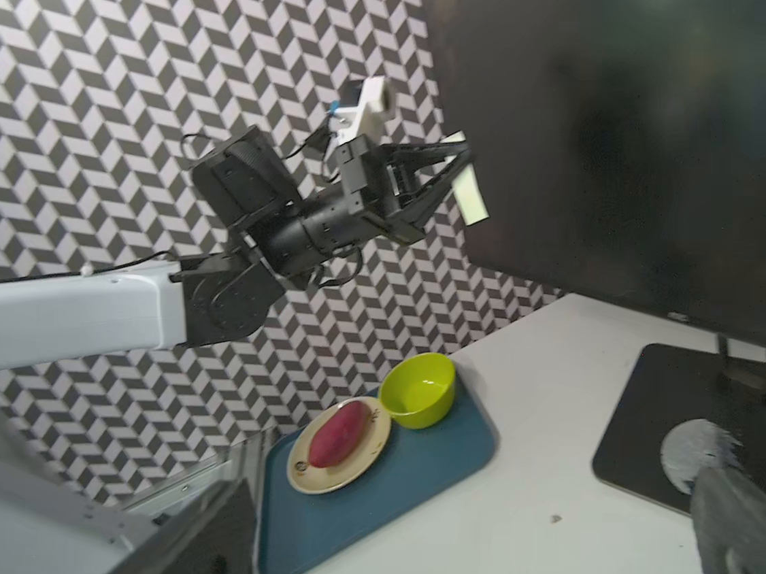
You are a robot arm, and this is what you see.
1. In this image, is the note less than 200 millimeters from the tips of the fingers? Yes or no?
No
